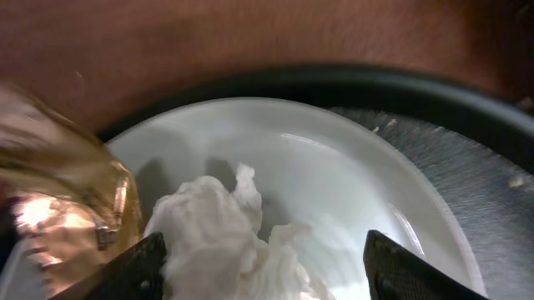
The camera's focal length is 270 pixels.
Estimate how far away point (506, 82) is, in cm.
16.1
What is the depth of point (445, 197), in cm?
14.5
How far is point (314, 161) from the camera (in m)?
0.14
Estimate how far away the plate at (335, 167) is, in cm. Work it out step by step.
Actual size ≈ 18.2 cm
Opposite edges: (147, 120), (479, 271)
Size in pixels = √((479 − 147)² + (271 − 120)²) = 365 px
Distance = focal length × actual size ÷ size in pixels = 270 × 18.2 ÷ 365 = 13.5 cm
